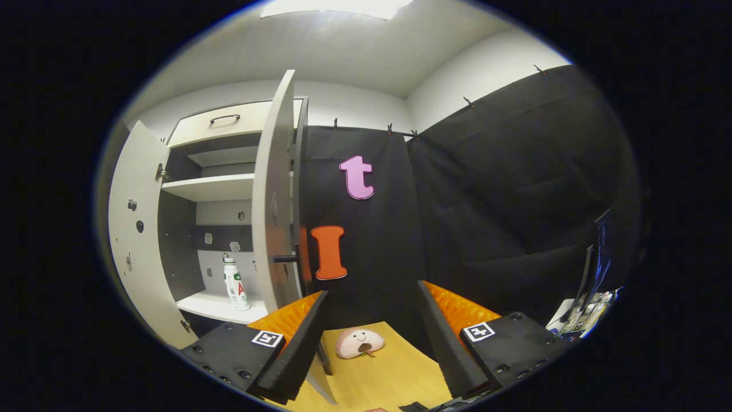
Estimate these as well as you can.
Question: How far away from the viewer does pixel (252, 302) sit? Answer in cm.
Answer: approx. 52.0cm

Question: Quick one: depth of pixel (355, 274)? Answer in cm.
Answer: approx. 91.3cm

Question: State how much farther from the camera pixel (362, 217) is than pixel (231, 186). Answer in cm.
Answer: approx. 52.8cm

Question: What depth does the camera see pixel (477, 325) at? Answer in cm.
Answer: approx. 6.4cm

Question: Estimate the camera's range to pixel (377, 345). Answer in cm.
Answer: approx. 66.0cm

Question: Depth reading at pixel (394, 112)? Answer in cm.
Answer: approx. 186.9cm

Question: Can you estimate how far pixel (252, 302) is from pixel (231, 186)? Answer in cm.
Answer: approx. 49.2cm

